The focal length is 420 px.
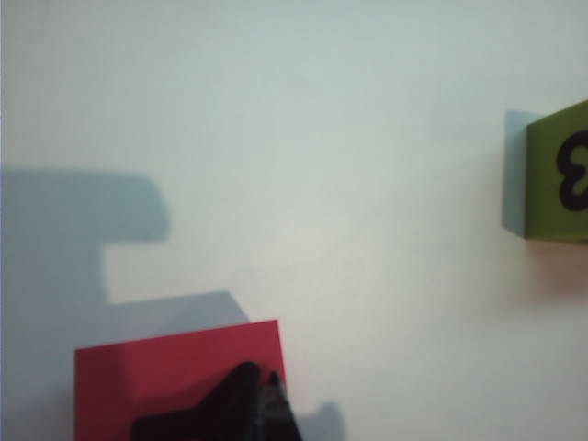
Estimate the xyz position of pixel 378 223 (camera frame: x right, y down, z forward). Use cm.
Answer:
(3.1, 0.1, 17.2)

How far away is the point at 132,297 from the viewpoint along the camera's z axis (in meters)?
0.15

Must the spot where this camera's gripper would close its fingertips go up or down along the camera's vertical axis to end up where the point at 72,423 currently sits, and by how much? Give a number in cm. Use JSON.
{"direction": "down", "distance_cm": 3.3}

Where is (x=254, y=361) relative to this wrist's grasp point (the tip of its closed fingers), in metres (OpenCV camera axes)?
(-0.003, -0.001, 0.016)

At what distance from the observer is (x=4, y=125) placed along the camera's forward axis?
150mm

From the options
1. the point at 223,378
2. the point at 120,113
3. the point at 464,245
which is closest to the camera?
the point at 223,378

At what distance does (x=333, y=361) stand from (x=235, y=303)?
0.147 feet

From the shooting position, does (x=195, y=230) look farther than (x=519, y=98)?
No

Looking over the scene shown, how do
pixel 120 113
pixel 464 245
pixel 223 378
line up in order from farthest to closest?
pixel 464 245
pixel 120 113
pixel 223 378

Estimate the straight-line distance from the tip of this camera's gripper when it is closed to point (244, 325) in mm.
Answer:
21

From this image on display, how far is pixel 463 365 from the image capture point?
6.80 inches

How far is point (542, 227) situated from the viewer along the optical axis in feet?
0.57

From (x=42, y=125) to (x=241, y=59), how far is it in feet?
0.25

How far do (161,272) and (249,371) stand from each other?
7.2cm

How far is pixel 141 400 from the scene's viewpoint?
10.3cm

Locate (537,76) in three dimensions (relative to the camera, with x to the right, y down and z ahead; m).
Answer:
(0.107, -0.066, 0.191)

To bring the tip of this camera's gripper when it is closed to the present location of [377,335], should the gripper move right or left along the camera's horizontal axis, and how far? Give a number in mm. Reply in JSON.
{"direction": "right", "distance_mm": 39}

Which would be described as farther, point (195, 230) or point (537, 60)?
point (537, 60)

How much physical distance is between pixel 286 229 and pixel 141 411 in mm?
83

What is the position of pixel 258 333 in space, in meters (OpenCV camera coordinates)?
(-0.012, 0.030, 0.113)

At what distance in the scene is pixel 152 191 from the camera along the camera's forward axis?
15.7cm

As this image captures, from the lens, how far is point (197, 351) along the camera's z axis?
0.11 meters

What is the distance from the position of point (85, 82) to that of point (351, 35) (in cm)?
10.7

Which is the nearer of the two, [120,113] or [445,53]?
[120,113]

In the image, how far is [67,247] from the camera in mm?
151

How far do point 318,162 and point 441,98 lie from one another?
6.2cm

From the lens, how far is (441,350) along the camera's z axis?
17.2 centimetres
